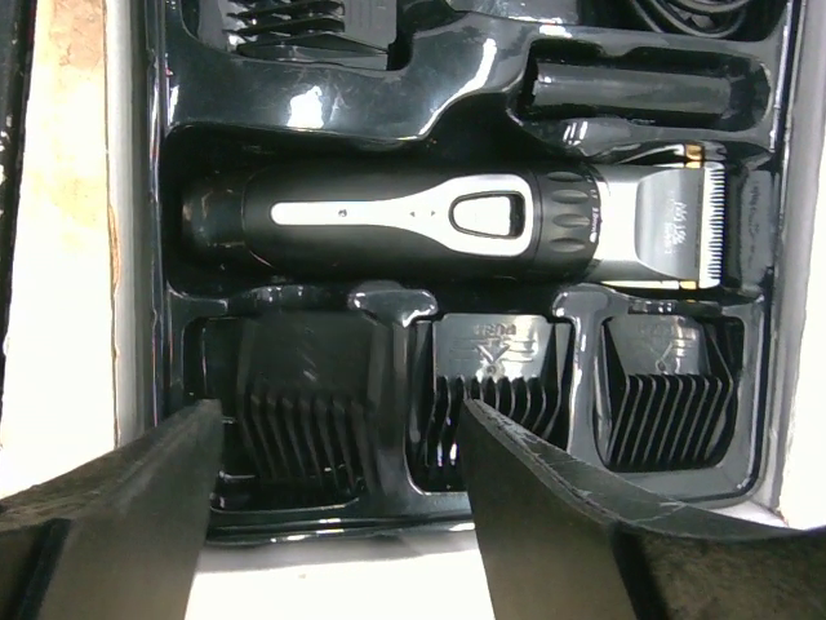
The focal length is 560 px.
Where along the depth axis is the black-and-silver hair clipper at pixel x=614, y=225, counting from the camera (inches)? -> 6.8
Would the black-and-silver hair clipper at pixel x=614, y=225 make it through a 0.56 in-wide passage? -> no
